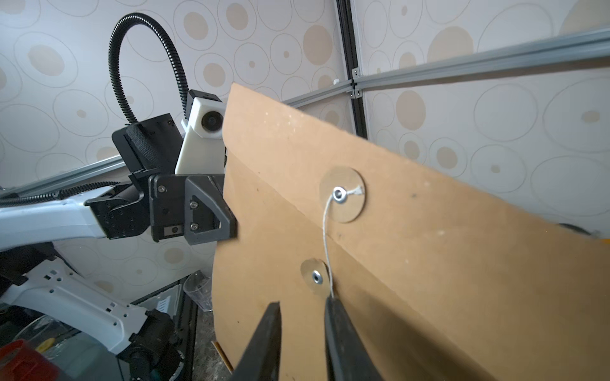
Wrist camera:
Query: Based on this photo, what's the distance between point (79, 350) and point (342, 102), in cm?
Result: About 107.9 centimetres
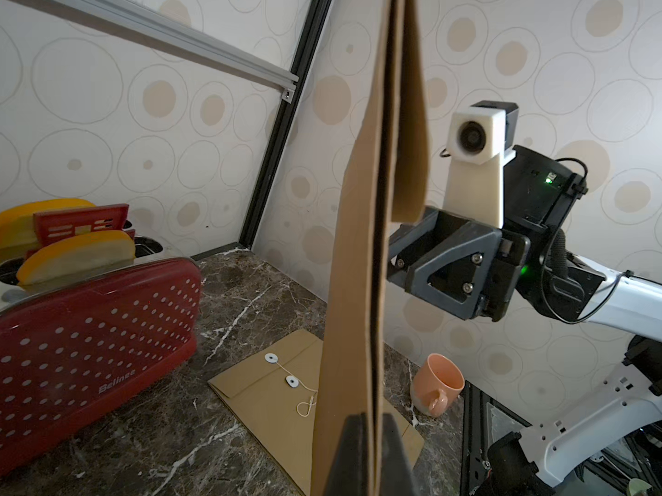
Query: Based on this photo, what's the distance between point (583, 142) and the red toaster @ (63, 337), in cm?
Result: About 85.0 centimetres
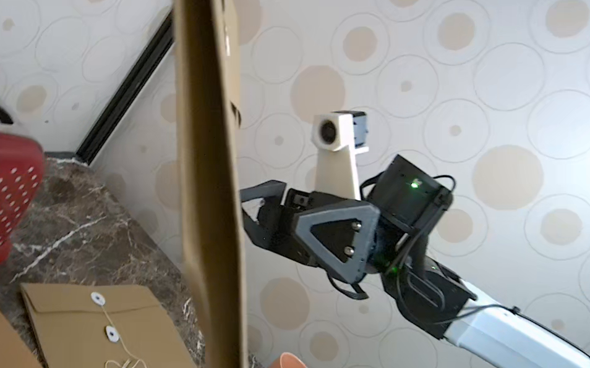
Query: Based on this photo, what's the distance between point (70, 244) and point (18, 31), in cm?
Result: About 32.0 centimetres
